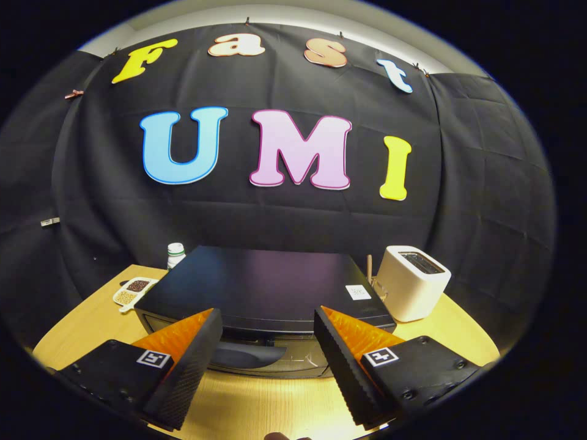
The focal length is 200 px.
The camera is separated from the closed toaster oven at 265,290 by 0.253 metres.
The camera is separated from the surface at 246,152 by 0.623 metres.
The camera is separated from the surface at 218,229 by 0.668 metres.
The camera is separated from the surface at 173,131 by 0.542 metres.
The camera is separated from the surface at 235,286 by 0.254 metres.
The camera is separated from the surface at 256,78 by 0.549 metres.
